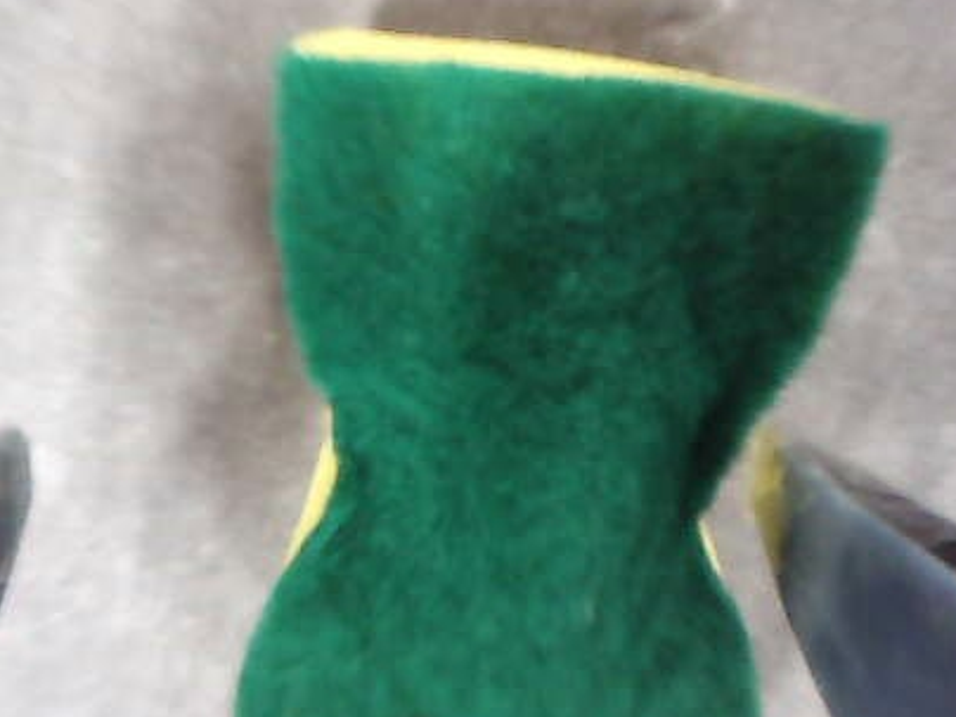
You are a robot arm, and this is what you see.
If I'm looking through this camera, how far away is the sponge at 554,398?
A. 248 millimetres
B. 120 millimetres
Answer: B
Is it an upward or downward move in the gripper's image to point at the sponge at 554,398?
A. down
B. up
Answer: B
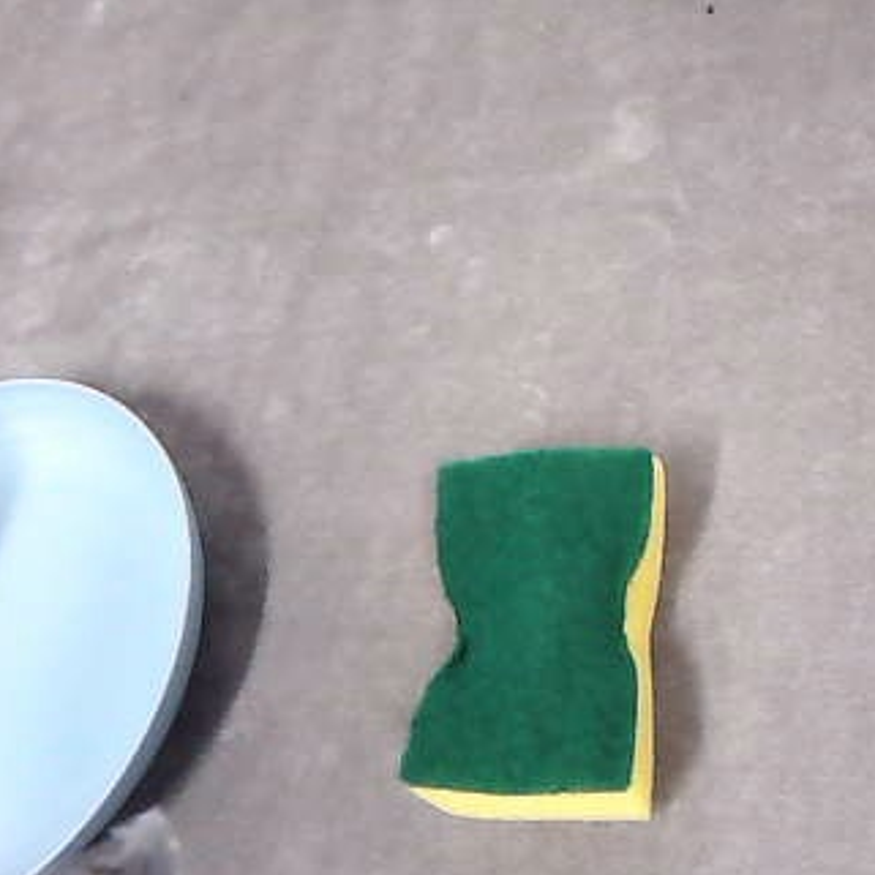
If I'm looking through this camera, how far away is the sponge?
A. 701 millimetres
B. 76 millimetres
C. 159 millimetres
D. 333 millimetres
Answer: D
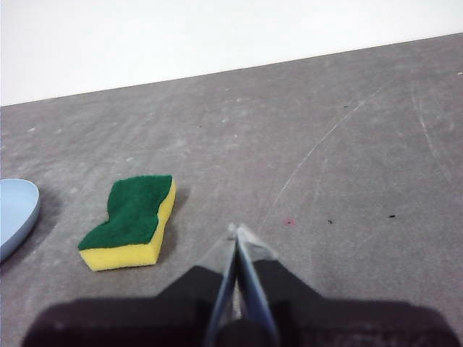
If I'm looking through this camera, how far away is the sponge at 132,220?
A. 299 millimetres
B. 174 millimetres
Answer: A
